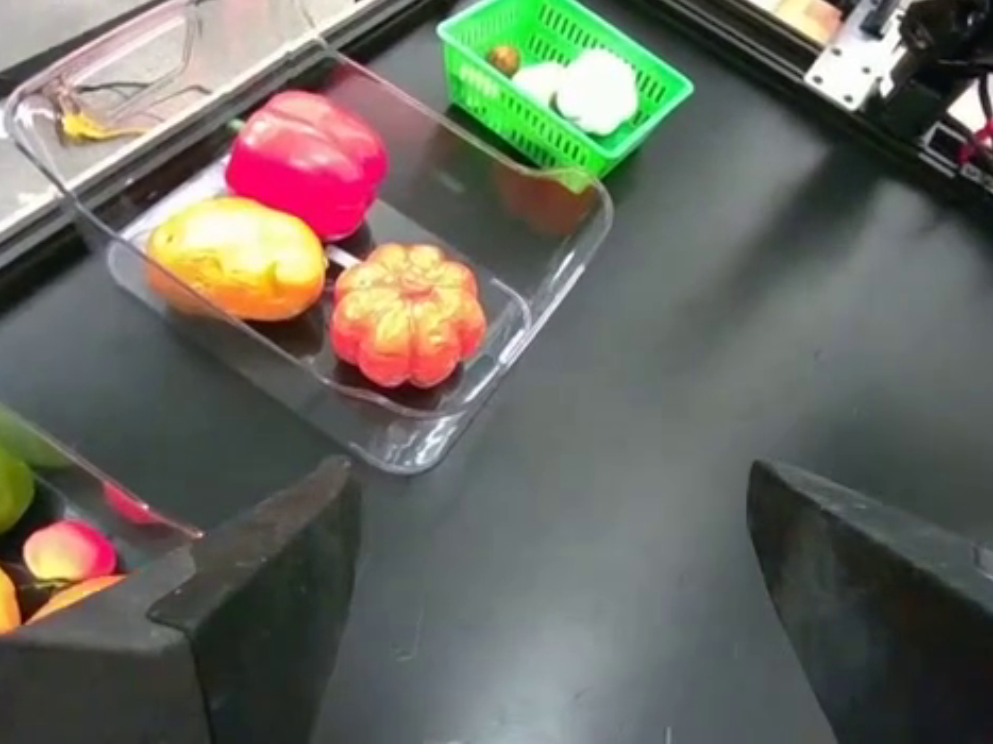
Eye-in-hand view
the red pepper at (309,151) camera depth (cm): 37.0
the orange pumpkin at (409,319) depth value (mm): 346
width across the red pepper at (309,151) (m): 0.077
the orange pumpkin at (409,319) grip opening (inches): 3.1
